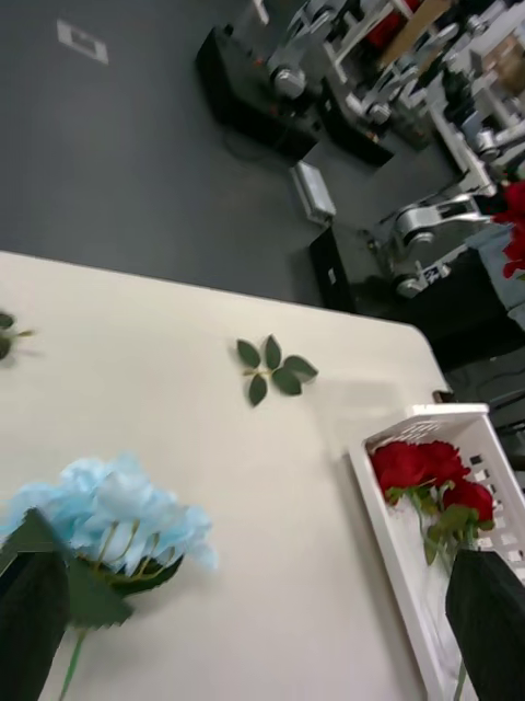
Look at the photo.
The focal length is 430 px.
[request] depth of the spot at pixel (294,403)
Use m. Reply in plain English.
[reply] The z-distance from the camera to the spot at pixel (294,403) is 0.60m.
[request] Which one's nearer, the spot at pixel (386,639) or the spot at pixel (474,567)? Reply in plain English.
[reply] From the camera's viewpoint, the closer of the spot at pixel (386,639) and the spot at pixel (474,567) is the spot at pixel (474,567).
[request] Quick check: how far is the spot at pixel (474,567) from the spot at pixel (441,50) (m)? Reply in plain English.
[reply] As the crow flies, the spot at pixel (474,567) to the spot at pixel (441,50) is 4.07m.
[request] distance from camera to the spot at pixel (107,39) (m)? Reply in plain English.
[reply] The spot at pixel (107,39) has a depth from the camera of 2.07m.
